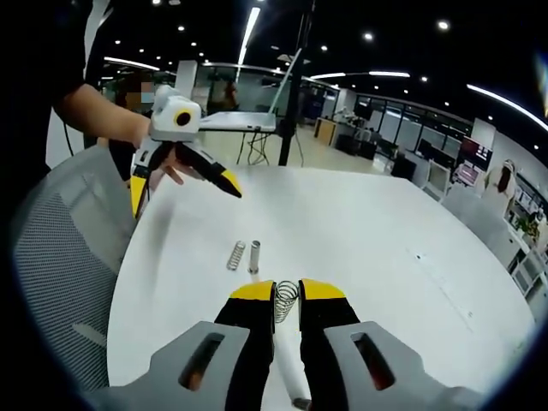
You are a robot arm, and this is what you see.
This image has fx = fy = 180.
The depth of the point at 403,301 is 8.7 in.
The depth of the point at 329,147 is 193.6 in.
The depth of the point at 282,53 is 152.9 in.
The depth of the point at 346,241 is 13.6 in.
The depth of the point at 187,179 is 17.9 in.
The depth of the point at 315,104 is 210.4 in.
